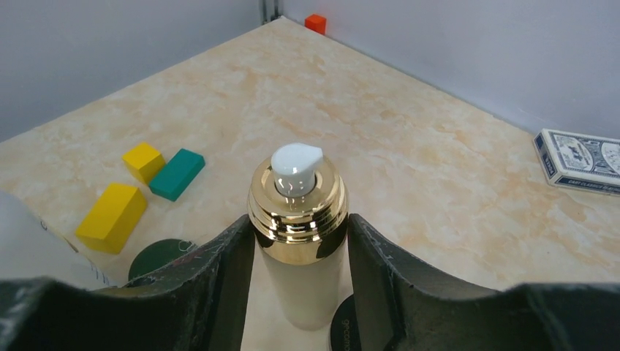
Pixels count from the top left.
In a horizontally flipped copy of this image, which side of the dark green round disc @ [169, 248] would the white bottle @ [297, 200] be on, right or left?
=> Left.
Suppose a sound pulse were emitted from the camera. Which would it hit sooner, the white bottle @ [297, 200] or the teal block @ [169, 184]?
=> The white bottle.
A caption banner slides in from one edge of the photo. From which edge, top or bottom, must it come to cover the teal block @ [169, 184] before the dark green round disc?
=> Top.
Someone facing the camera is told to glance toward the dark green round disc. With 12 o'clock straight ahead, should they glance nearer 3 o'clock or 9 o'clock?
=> 3 o'clock.
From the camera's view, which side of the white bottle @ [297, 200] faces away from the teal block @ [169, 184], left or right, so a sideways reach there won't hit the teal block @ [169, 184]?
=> Right.
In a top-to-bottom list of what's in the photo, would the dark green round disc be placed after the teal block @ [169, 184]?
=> Yes.
